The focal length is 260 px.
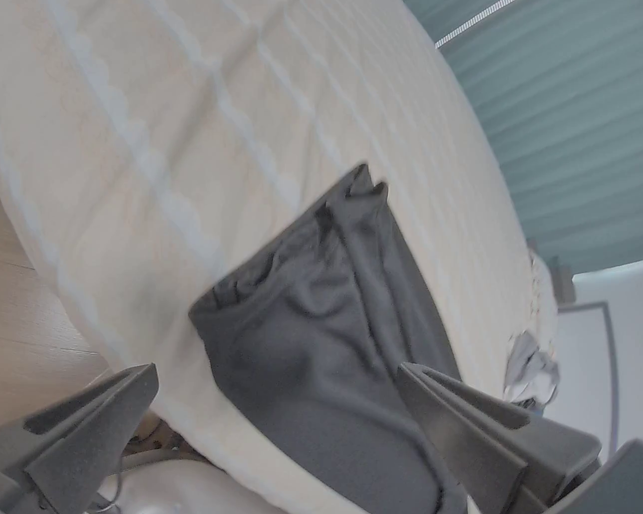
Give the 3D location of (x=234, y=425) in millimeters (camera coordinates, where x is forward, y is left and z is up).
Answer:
(138, 50, -106)

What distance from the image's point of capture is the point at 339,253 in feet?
0.668

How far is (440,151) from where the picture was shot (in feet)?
1.481

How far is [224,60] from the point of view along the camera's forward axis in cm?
15.9

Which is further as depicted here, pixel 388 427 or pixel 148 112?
pixel 388 427

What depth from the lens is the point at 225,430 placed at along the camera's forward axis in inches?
5.31

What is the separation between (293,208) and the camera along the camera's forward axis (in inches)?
7.25

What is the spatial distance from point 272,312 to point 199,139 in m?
0.118

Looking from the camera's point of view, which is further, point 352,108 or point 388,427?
point 352,108

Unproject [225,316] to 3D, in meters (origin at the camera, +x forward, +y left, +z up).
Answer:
(0.137, 0.053, -0.034)

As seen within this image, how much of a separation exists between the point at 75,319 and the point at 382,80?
1.501 ft

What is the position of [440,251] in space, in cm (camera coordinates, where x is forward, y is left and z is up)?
(35.7, -16.9, 0.6)

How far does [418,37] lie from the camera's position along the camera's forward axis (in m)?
0.707

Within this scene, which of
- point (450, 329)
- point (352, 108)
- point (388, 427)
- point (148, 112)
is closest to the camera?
point (148, 112)

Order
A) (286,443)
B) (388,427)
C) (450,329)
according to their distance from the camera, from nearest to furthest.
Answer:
(286,443)
(388,427)
(450,329)

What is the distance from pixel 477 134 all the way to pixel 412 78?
1.920ft

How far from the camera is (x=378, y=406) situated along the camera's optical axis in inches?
8.26

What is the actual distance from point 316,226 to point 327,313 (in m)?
0.065

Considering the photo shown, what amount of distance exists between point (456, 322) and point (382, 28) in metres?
0.600

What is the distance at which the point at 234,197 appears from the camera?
0.153 metres

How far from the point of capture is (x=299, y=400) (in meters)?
0.160

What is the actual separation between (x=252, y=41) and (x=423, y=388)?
27.3 cm

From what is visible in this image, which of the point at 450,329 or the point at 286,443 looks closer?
the point at 286,443
